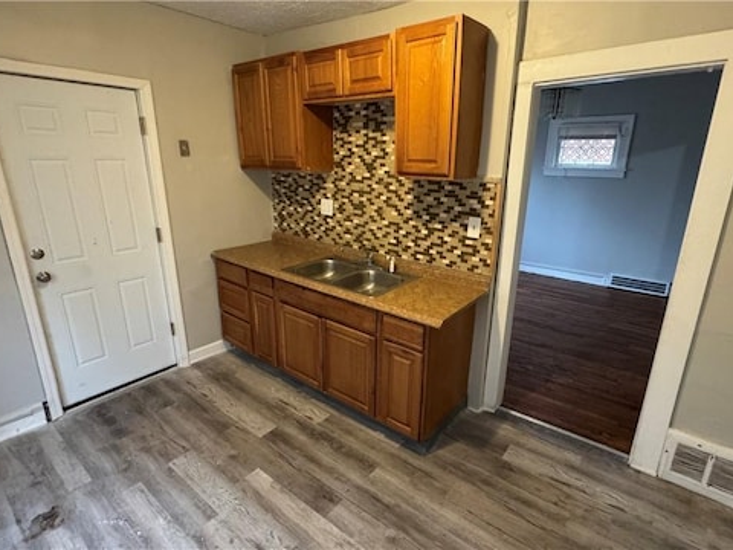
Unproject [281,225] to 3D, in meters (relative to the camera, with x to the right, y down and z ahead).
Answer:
(-0.74, -0.44, 3.45)

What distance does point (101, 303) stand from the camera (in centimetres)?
262

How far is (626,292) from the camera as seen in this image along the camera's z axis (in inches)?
192

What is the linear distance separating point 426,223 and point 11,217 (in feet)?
7.66

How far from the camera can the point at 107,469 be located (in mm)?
2100

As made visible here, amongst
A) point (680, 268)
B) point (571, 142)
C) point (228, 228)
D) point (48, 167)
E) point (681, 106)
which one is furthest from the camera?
point (571, 142)

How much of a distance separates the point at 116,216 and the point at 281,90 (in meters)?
1.37

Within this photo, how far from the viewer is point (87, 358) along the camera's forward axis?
2.61 metres

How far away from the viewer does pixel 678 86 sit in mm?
4264

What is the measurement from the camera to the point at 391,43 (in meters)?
2.10

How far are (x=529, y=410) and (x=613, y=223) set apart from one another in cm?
350

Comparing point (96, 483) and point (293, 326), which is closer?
point (96, 483)

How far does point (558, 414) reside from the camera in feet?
8.35

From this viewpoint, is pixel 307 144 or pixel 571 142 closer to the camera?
pixel 307 144

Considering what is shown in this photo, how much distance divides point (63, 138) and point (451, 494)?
2909mm

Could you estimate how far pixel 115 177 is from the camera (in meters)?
2.54

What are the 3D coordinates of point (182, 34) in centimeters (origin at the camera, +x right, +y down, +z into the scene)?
(-124, -162, 265)

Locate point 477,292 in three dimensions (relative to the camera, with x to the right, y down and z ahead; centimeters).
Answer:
(64, 10, 225)

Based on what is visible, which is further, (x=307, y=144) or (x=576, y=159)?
(x=576, y=159)

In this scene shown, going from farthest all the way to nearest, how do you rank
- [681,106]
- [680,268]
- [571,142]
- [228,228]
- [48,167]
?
1. [571,142]
2. [681,106]
3. [228,228]
4. [48,167]
5. [680,268]

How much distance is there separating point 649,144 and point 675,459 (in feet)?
12.9

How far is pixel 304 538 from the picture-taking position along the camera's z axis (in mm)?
1730

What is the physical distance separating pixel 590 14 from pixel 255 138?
219 centimetres
